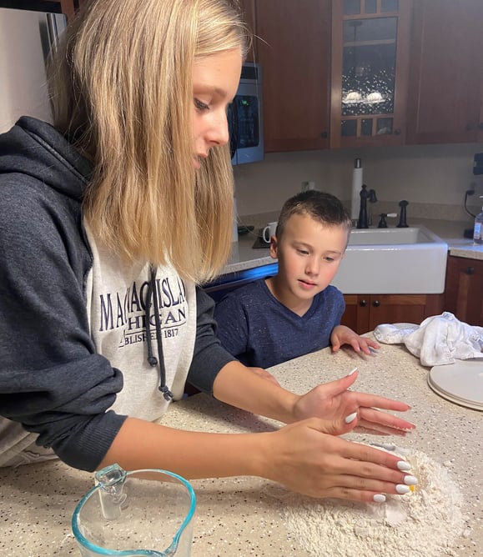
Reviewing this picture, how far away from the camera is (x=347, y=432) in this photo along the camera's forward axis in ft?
2.04

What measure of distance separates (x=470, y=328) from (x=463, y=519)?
0.52 metres

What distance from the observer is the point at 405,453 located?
638mm

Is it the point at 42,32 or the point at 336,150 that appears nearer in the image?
the point at 42,32

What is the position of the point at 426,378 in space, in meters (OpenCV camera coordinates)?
(0.35, 0.19, 0.87)

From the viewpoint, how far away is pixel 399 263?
208cm

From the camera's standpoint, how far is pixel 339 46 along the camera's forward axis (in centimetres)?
224

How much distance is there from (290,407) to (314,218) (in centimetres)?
64

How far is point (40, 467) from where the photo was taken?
0.65 m

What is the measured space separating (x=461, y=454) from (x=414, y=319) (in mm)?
1590

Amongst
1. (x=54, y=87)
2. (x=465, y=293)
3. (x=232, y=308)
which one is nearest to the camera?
(x=54, y=87)

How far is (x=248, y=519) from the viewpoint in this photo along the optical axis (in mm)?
544

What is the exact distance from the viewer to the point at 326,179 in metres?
2.96

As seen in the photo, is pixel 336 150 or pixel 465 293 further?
pixel 336 150

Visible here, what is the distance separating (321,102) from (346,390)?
1.97 m

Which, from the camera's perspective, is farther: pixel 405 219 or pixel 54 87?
pixel 405 219

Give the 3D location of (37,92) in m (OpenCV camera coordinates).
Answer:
(-0.66, -0.60, 1.48)

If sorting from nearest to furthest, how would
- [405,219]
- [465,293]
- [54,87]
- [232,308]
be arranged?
[54,87]
[232,308]
[465,293]
[405,219]

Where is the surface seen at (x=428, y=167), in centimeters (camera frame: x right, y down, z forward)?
(109, -65, 266)

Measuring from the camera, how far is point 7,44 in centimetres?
138

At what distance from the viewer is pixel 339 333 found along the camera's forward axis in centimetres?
107

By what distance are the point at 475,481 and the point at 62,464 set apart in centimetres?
57

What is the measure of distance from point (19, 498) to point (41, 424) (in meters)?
0.14
